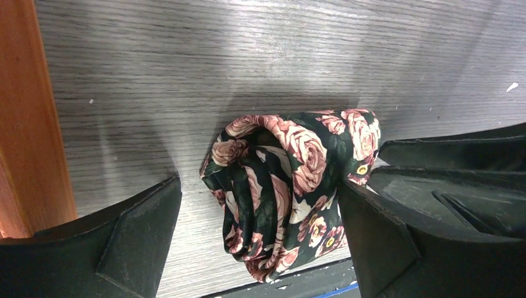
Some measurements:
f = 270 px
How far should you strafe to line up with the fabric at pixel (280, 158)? 1.0 centimetres to the right
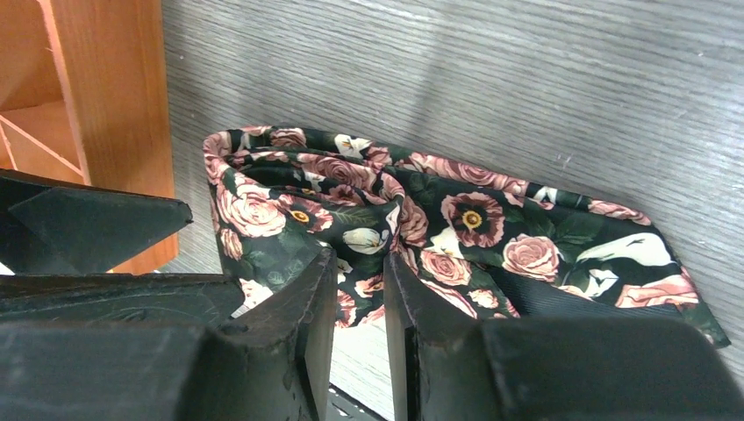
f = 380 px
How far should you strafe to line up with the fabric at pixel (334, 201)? 0.9 centimetres to the left
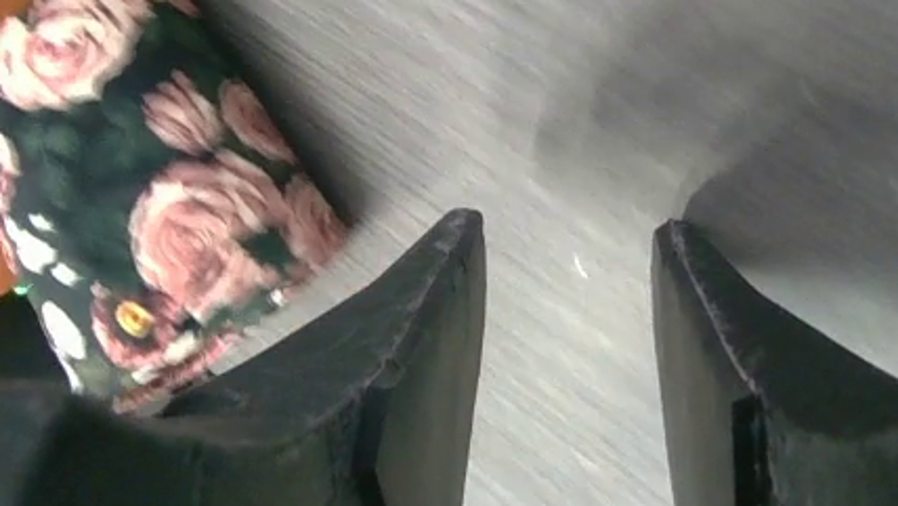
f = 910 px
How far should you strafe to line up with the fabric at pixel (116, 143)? 8.9 centimetres to the left
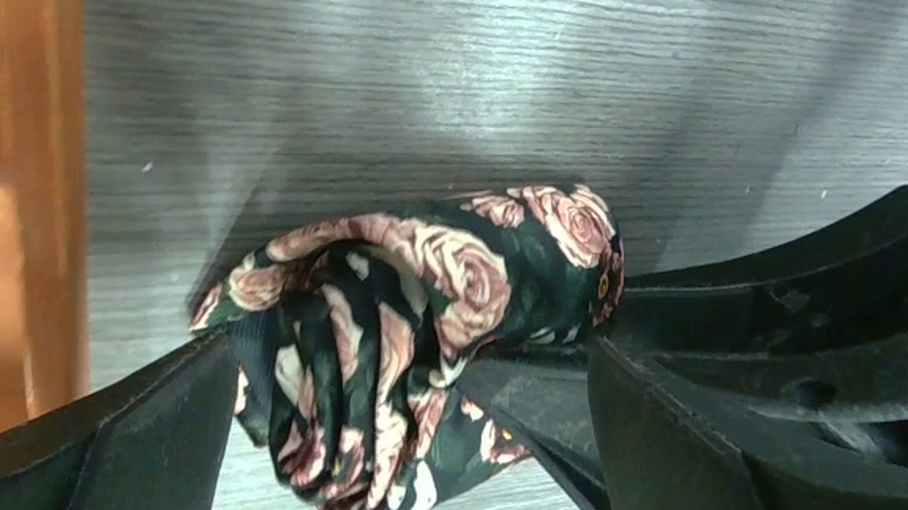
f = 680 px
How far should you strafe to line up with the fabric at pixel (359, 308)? 1.1 centimetres to the left
